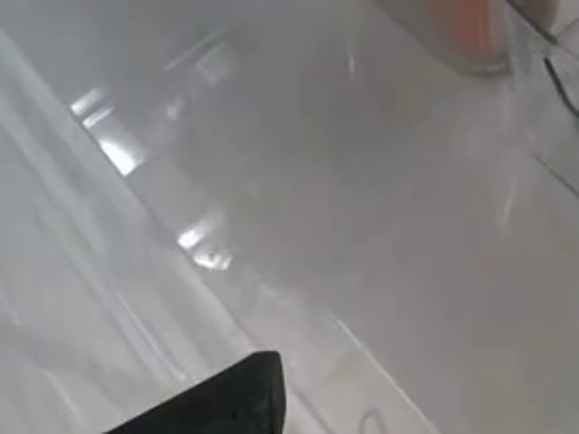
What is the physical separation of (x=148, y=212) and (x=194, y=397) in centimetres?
28.8

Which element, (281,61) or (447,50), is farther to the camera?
(281,61)

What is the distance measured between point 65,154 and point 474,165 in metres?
0.222

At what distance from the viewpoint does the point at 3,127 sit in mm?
426

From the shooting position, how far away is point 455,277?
0.306m

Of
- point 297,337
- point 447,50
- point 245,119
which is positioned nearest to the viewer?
point 297,337

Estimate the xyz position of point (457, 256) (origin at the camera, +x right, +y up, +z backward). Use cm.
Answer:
(7.9, -1.8, -31.0)

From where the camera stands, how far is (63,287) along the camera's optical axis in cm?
36.7

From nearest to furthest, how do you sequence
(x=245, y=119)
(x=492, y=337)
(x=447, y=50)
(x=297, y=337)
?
1. (x=492, y=337)
2. (x=297, y=337)
3. (x=447, y=50)
4. (x=245, y=119)

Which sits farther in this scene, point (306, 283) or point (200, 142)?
point (200, 142)

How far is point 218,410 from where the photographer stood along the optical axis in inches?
3.34

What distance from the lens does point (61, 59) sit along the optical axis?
437 millimetres

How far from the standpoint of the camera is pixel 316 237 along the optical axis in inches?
13.24

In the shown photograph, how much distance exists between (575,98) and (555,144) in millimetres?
55

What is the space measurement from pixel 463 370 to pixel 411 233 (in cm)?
7.1

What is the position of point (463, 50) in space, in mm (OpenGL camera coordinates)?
(88, 84, -337)

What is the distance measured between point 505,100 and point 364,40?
0.088 m

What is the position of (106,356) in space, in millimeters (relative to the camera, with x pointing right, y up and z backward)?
(-83, -66, -342)

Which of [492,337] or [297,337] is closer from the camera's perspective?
[492,337]

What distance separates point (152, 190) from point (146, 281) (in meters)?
0.051

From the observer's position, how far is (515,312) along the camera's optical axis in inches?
11.44

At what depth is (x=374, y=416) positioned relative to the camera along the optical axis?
0.291 metres

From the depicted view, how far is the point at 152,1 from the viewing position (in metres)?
0.438
